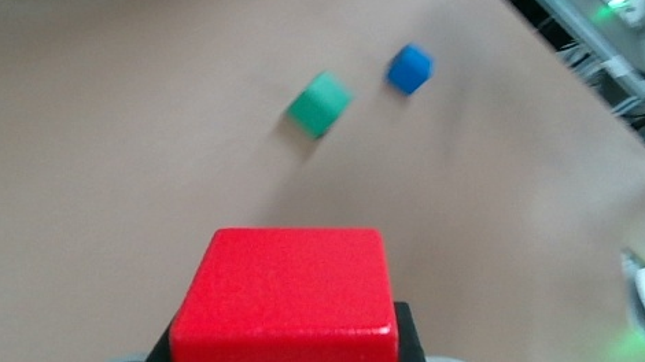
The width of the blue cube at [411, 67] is 6.8 cm.
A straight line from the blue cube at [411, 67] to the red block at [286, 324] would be 71.1 cm long.
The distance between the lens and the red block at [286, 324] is 11.3 cm.
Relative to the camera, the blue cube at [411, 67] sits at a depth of 79.9 cm.
